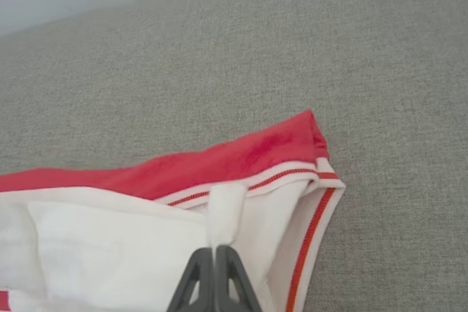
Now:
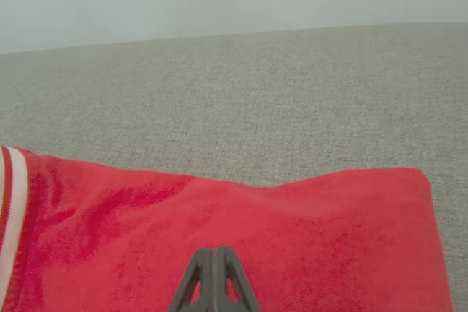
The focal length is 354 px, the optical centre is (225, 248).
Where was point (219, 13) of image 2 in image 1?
out of view
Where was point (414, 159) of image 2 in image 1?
[198, 147]
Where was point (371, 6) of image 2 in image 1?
out of view
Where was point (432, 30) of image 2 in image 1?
out of view
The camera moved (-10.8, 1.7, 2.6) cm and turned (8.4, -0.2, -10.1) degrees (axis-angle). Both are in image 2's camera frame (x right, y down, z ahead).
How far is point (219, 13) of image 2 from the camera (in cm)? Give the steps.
Same point in image 1: out of view, so can't triangulate
Depth: about 48.5 cm
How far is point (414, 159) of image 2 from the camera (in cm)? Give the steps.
Same point in image 1: (198, 147)
Lens distortion: small
With the camera's turn undone = (198, 147) rotated by (-8.4, 0.2, 10.1) degrees = (213, 198)
Disparity in x = 213 - 414 = -201 px
Pixels from centre = 213 - 225 = -12 px
Depth = (focal length * move right - pixels from centre * move ahead) / disparity = (354 * (-10.8) - (-12) * 2.6) / (-201) = (-3823.2 - (-31.2)) / (-201) = -3792 / (-201) = 18.9 cm
